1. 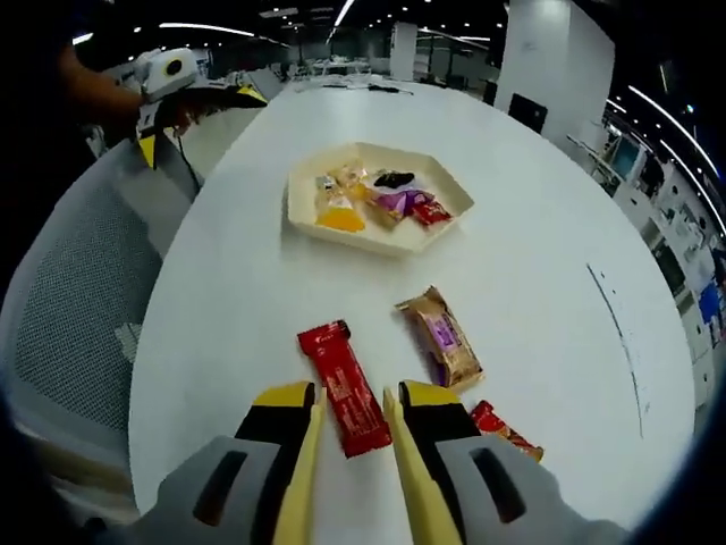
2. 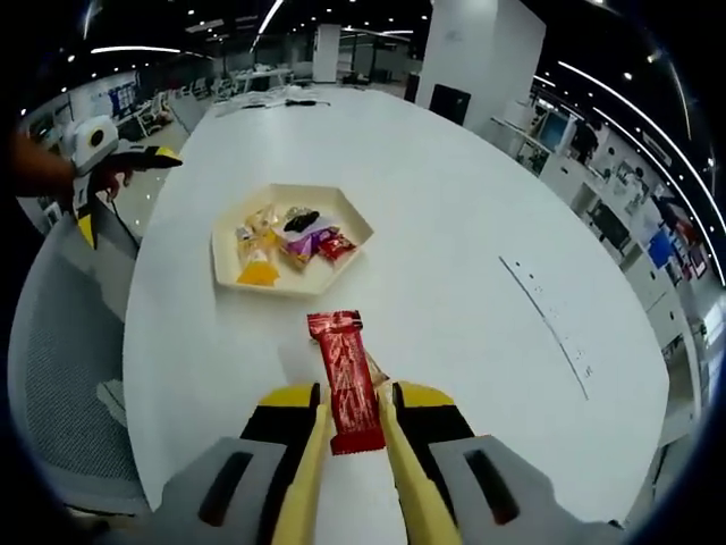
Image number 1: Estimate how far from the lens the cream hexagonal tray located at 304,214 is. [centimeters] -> 24.9 centimetres
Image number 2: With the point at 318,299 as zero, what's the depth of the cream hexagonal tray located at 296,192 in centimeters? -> 8.3 centimetres
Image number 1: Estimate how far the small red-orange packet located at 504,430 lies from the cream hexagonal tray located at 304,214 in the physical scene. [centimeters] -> 27.2 centimetres
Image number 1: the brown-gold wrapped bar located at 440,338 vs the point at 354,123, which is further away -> the point at 354,123
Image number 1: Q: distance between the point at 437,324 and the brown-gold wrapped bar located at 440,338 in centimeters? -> 1.2 centimetres
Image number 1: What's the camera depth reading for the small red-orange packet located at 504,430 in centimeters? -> 12.0 centimetres
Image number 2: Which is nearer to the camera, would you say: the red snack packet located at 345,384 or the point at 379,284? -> the red snack packet located at 345,384
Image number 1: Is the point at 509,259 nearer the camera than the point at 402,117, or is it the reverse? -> the point at 509,259
